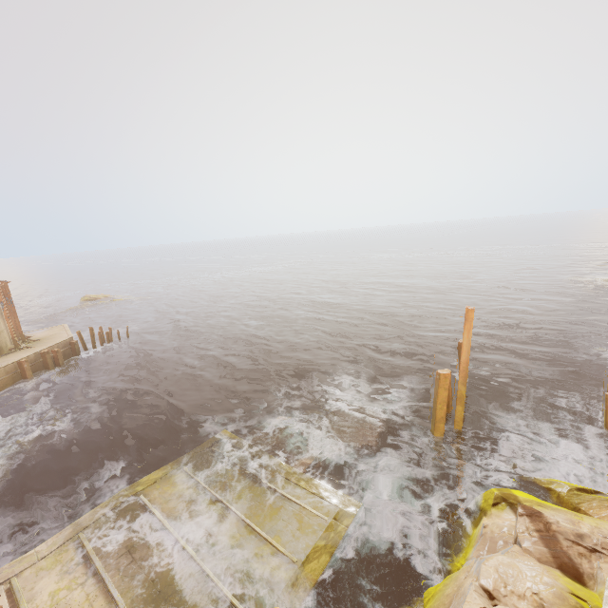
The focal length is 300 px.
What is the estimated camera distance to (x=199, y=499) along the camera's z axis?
10.3m

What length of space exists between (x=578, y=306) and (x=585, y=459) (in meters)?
24.9

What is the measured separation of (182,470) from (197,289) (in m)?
50.8

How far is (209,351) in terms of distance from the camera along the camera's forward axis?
25.8 m

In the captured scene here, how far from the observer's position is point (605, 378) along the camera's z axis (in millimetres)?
16938

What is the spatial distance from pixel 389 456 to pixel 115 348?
26929 millimetres

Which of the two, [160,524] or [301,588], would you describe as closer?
[301,588]

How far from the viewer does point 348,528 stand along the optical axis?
8.88 meters

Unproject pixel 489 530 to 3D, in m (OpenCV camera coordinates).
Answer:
(4.76, 5.80, 7.79)

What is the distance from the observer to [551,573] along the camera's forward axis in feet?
20.3

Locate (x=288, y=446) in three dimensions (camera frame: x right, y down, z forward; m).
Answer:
(-0.66, 5.98, 12.80)

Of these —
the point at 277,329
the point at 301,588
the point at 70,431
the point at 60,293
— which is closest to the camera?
the point at 301,588

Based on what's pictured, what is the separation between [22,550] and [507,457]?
17314mm

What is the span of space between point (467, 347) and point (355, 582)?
27.5 feet

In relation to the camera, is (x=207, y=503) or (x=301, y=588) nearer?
(x=301, y=588)

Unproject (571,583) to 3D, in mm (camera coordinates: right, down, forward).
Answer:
(5268, 5511, 5988)

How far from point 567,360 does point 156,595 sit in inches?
938

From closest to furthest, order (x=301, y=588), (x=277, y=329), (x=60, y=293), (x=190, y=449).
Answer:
(x=301, y=588) < (x=190, y=449) < (x=277, y=329) < (x=60, y=293)

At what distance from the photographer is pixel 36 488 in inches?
480

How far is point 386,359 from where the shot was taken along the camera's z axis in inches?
850

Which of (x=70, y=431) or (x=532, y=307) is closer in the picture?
(x=70, y=431)

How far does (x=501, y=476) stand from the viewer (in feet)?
36.7

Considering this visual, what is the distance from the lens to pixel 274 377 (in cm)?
2030
